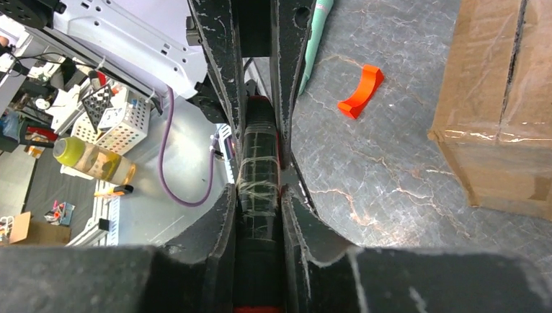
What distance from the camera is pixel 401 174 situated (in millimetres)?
391

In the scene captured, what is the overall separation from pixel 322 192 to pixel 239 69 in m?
0.317

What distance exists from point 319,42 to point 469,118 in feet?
1.339

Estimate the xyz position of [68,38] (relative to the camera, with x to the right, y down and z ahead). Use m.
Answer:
(-0.434, -0.246, 0.627)

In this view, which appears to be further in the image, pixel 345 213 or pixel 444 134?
pixel 345 213

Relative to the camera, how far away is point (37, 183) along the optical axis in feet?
12.148

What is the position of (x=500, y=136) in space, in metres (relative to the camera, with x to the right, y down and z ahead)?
(0.139, -0.012, 0.196)

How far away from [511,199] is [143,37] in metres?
0.453

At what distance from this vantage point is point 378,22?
0.509m

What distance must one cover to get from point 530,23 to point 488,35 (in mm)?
23

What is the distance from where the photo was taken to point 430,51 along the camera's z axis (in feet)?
1.426

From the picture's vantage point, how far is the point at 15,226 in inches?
97.36

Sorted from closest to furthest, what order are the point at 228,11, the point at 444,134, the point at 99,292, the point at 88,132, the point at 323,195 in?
1. the point at 99,292
2. the point at 228,11
3. the point at 444,134
4. the point at 323,195
5. the point at 88,132

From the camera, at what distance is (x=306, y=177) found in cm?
47.1

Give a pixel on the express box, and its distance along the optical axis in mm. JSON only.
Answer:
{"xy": [515, 88], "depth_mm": 203}

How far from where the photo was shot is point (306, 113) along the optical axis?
0.521m

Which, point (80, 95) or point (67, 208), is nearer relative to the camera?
point (80, 95)

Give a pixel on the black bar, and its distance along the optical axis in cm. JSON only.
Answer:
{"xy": [258, 160], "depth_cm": 13.8}

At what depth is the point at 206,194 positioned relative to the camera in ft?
1.904
